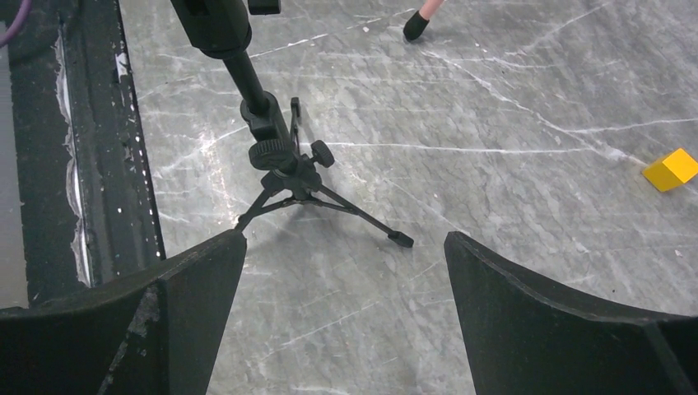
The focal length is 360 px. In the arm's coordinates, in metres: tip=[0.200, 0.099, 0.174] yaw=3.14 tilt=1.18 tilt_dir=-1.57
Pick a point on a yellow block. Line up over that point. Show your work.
Yellow block: at (672, 170)
Spot straight below the gripper: (352, 277)
Gap right in the image ≈ 0.282 m
Gap up in the image ≈ 0.089 m
Image right, in the arm's axes = (cos(yaw), sin(yaw)) = (cos(3.14), sin(3.14)) = (-1.000, 0.002)
Image up, in the arm's axes = (-sin(yaw), cos(yaw)) = (-0.002, -1.000)
Move = gap right × image right + gap up × image up = 0.282 × (-1.000, 0.002) + 0.089 × (-0.002, -1.000) = (-0.282, -0.088) m
Goal = tip + move = (0.200, 0.099) + (-0.282, -0.088) = (-0.082, 0.011) m
Length of the move = √((-0.282)² + (-0.088)²) = 0.295 m
Lined up before the move (within 0.02 m)? 0.295 ≥ 0.02, so no
